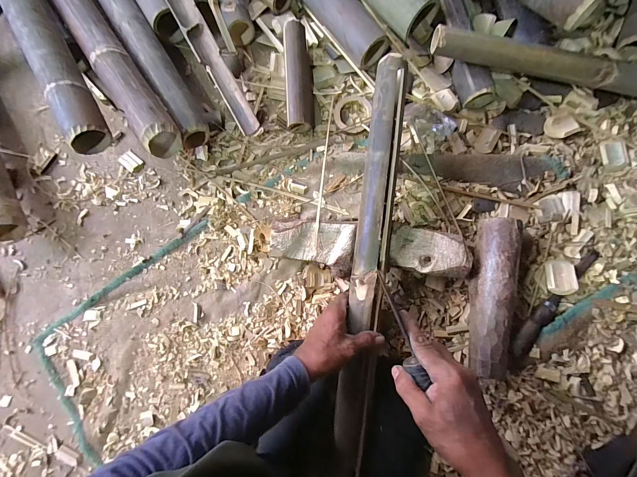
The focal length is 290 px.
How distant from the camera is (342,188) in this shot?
54.8cm

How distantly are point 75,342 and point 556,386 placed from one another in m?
0.825

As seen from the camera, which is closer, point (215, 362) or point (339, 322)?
point (339, 322)

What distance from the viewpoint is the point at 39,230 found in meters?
0.567

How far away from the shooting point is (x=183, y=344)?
0.523 metres

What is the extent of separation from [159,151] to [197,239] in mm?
163

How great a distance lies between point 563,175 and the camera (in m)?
0.529

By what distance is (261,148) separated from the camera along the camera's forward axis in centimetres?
56.9

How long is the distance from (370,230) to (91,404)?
0.561 metres

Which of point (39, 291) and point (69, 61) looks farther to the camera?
point (39, 291)

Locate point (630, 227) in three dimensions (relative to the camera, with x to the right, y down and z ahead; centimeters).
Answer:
(54.6, -2.0, 51.6)

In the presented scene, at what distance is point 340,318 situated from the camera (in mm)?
423

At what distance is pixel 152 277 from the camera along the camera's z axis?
54.1cm

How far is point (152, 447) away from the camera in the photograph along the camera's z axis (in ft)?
0.936

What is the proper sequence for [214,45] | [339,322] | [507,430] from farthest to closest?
1. [214,45]
2. [507,430]
3. [339,322]

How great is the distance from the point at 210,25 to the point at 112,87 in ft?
0.696

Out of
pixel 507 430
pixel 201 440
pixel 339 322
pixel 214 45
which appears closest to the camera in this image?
pixel 201 440

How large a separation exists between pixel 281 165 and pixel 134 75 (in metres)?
0.279

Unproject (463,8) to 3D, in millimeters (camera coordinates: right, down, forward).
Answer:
(260, -413, 528)

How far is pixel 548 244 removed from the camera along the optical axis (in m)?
0.517

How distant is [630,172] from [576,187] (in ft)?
0.313

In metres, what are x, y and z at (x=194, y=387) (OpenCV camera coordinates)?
(-0.215, 0.257, 0.510)

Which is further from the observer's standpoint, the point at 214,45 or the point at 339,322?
the point at 214,45
